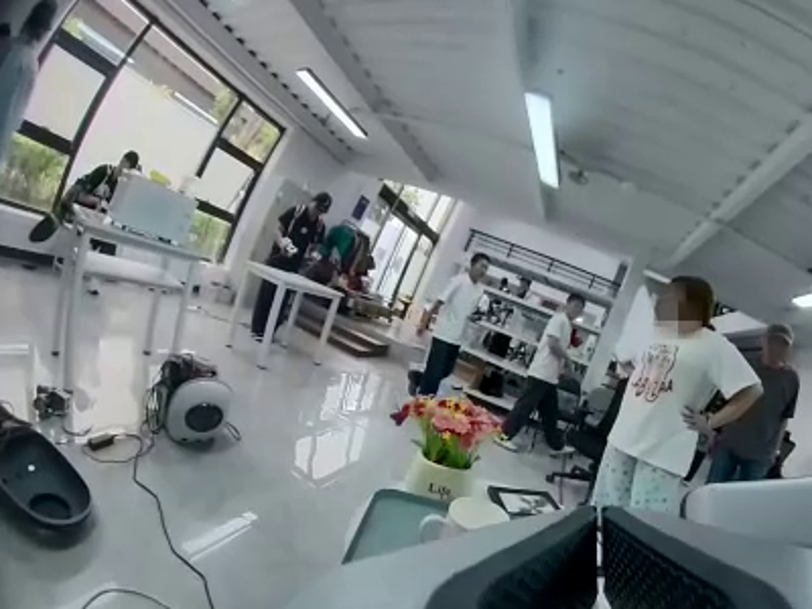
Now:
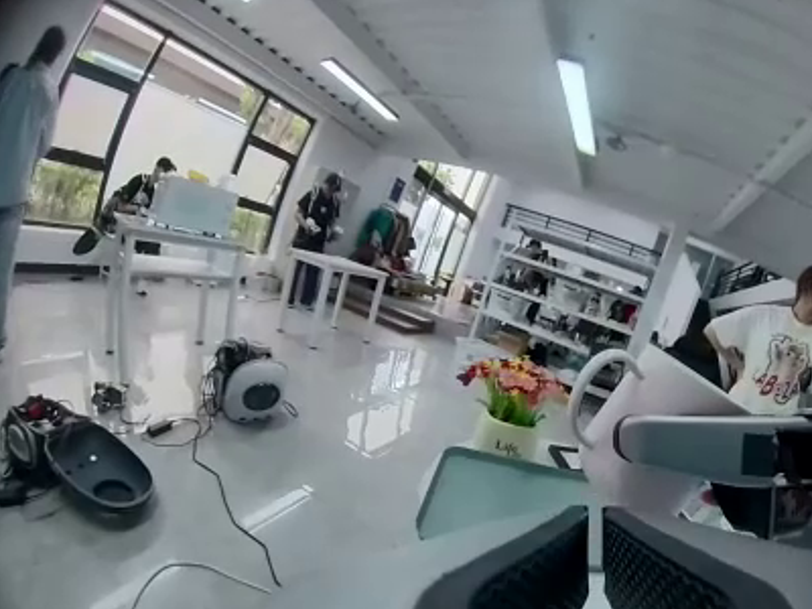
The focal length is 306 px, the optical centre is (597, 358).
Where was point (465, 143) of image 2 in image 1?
[432, 166]
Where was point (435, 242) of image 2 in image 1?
[395, 263]
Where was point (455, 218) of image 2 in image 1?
[417, 240]
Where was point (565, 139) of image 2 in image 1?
[529, 169]
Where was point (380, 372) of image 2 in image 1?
[331, 396]
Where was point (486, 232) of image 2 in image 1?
[447, 256]
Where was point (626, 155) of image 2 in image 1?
[587, 189]
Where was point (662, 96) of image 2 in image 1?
[626, 134]
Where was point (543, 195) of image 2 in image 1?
[506, 224]
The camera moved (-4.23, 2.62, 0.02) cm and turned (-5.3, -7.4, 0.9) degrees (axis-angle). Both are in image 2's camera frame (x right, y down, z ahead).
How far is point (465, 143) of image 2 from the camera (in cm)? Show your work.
Same point in image 1: (432, 166)
Lens distortion: too large to triangulate
Estimated depth ≈ 368.6 cm
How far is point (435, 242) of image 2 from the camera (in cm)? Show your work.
Same point in image 1: (395, 263)
Lens distortion: too large to triangulate
Estimated depth ≈ 489.6 cm
